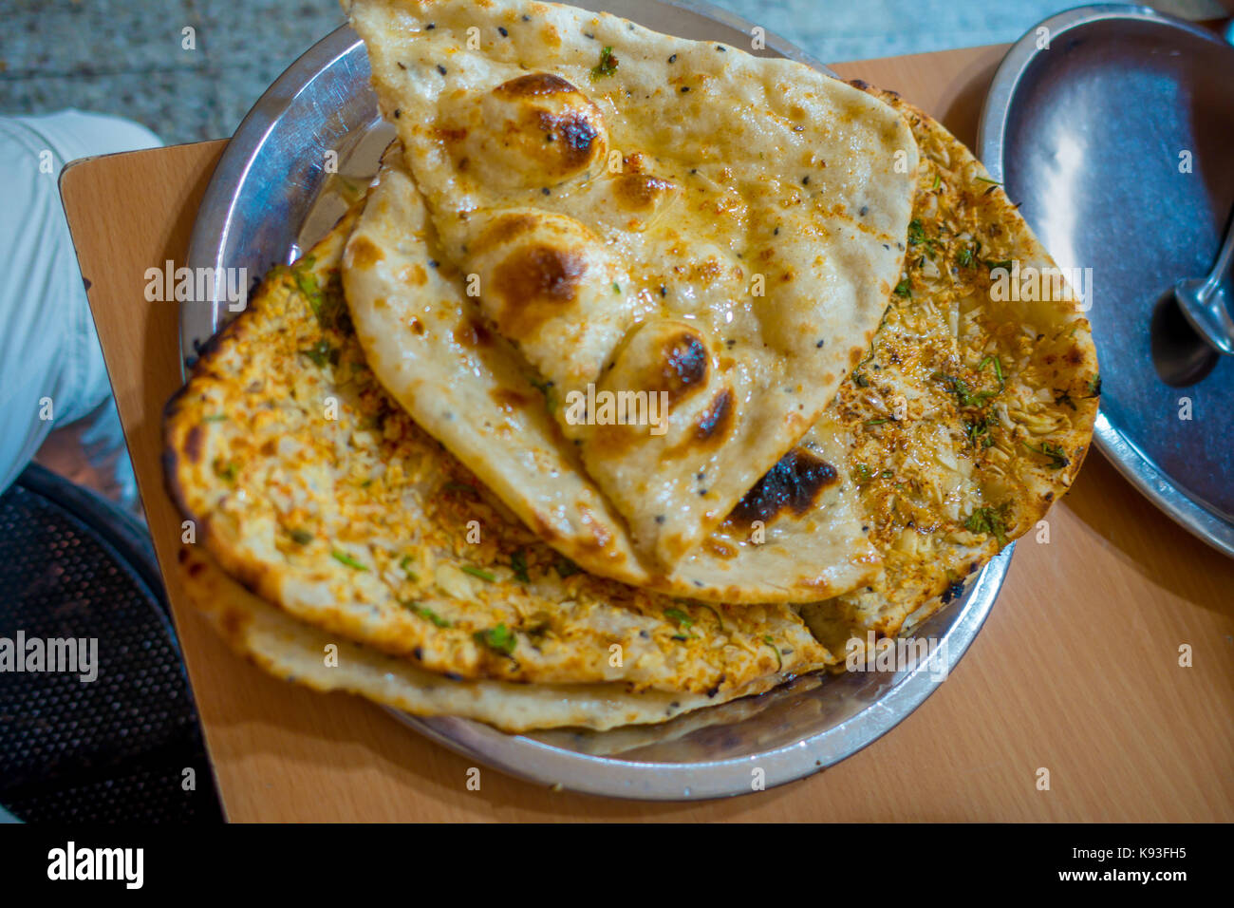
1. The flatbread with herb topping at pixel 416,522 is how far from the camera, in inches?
13.6 inches
